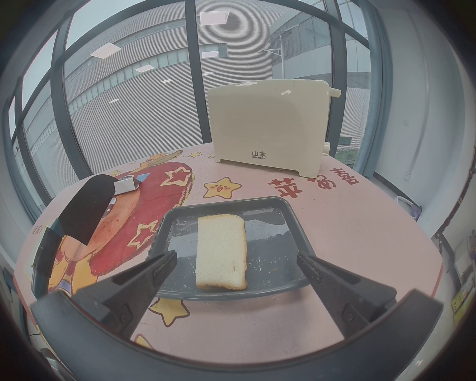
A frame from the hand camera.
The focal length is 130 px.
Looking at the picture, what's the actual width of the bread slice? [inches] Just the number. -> 1.6
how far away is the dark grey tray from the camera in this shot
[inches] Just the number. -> 5.1
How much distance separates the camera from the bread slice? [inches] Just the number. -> 4.0
